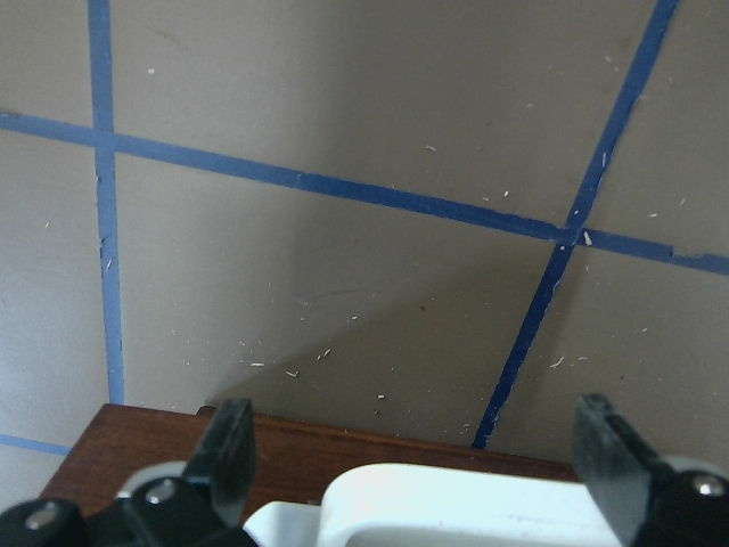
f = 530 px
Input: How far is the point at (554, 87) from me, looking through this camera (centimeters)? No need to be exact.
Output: 24
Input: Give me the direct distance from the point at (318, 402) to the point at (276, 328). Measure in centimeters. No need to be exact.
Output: 6
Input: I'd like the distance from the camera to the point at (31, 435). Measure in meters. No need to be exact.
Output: 0.37
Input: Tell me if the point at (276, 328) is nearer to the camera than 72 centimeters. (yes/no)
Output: yes
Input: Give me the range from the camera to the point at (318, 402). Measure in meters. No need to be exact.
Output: 0.34
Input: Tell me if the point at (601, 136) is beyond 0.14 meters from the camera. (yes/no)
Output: yes
